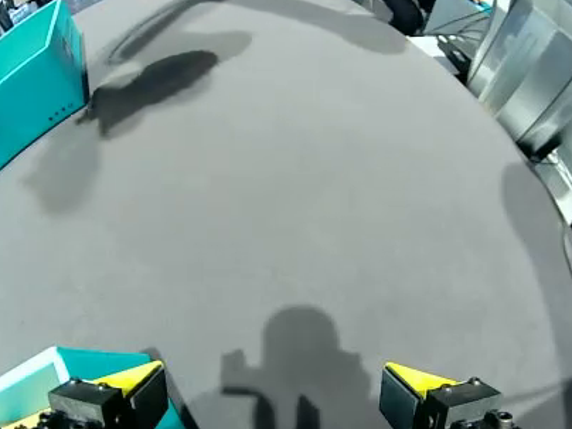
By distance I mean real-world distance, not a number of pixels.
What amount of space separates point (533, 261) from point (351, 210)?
0.28 metres

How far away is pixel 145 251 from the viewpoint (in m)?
0.29

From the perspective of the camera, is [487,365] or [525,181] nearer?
[487,365]

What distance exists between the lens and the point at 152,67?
1.427 feet

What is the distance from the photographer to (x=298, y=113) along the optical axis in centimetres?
38.4

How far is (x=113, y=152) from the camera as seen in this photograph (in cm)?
35.3

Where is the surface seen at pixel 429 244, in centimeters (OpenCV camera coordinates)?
(16.2, 2.9, 31.1)

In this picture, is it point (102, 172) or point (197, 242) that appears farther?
point (102, 172)

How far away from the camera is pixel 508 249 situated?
0.31 meters

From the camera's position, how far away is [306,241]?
0.31 m

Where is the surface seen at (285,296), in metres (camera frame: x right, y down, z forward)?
(-0.001, 0.079, 0.280)

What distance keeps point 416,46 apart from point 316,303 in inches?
21.30

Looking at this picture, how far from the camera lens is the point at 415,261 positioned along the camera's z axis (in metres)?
0.30

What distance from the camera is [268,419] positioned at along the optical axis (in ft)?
0.74

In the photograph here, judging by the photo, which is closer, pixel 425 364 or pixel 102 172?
pixel 425 364

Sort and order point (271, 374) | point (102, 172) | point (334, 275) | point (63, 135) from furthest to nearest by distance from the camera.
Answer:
point (63, 135) → point (102, 172) → point (334, 275) → point (271, 374)

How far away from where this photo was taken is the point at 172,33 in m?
0.49

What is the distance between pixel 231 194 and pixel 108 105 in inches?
11.03

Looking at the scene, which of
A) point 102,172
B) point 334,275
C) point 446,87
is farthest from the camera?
point 446,87

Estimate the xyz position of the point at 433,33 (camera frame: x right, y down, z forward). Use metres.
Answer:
(0.600, -0.787, 0.976)

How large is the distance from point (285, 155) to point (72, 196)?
282mm

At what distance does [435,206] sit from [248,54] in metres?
0.37

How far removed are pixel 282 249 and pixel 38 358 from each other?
0.24m
